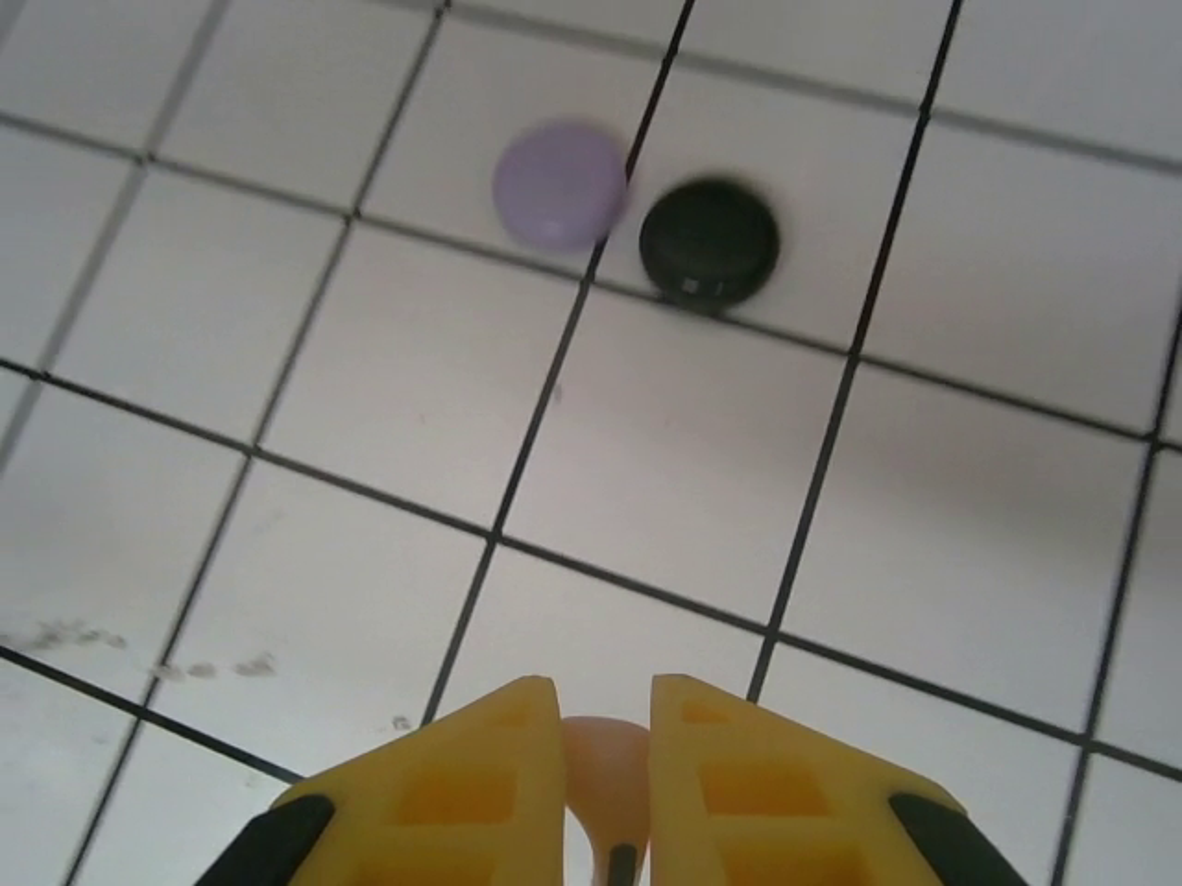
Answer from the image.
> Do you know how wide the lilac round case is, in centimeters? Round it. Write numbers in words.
five centimetres
